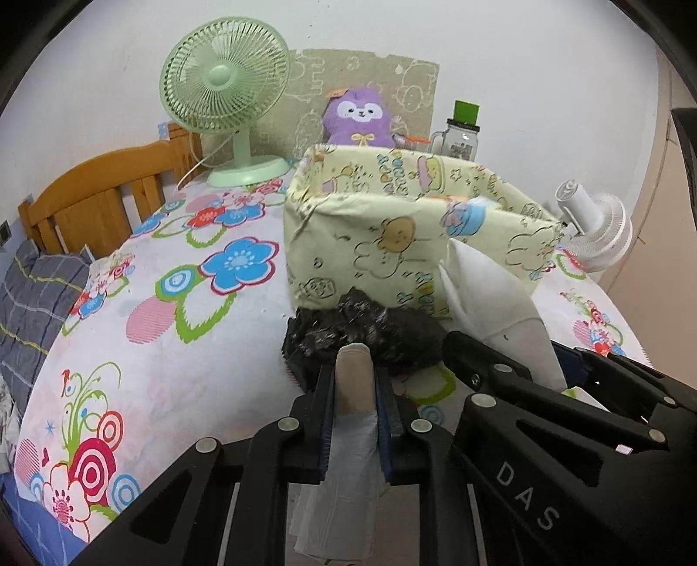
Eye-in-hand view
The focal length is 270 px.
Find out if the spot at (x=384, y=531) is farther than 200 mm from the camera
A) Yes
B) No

B

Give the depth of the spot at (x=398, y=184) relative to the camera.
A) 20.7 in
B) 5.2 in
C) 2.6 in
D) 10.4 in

D

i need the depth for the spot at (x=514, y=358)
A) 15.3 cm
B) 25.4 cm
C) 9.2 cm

C

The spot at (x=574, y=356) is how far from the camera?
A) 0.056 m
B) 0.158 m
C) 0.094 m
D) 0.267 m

C

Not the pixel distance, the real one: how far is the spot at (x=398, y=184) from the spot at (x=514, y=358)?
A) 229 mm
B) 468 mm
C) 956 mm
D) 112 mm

A

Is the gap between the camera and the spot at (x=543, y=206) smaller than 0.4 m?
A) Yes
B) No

B

